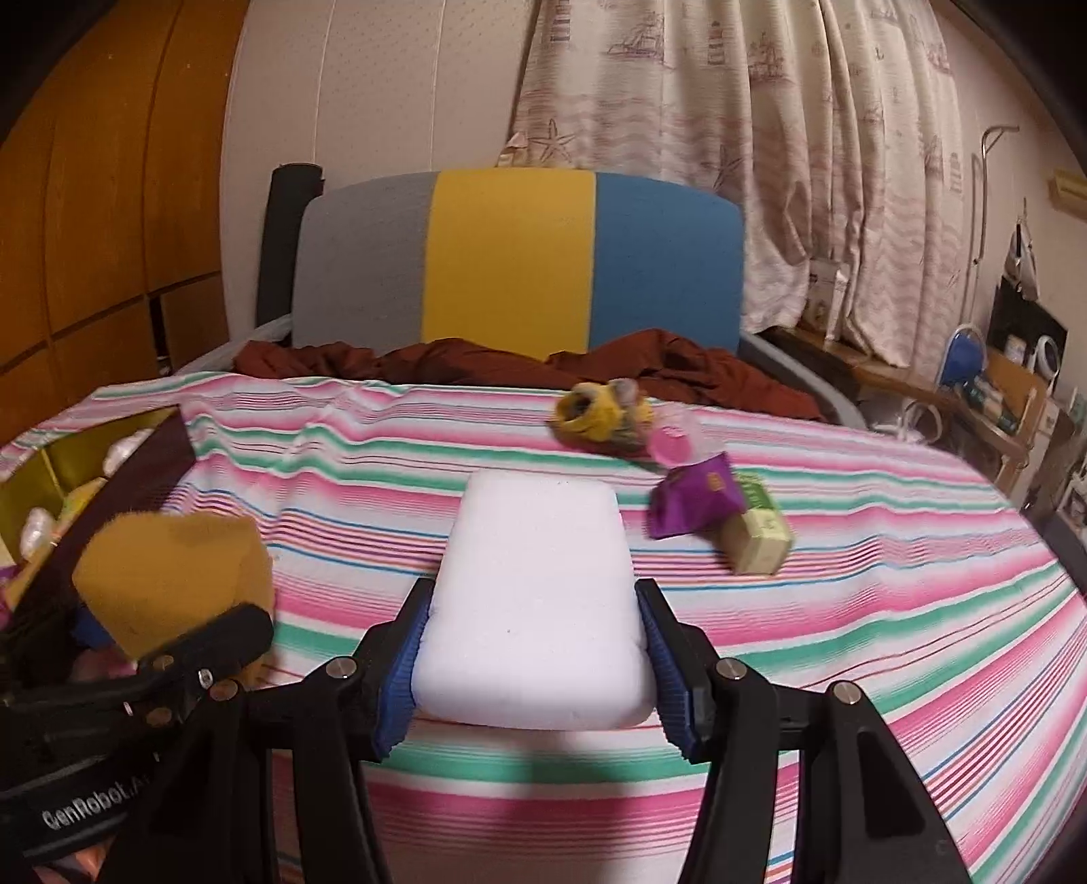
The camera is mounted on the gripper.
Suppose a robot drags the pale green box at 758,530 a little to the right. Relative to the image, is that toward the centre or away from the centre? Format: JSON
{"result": "away from the centre"}
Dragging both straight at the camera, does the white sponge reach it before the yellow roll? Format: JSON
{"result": "yes"}
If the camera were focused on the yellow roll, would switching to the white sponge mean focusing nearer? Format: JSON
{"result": "yes"}
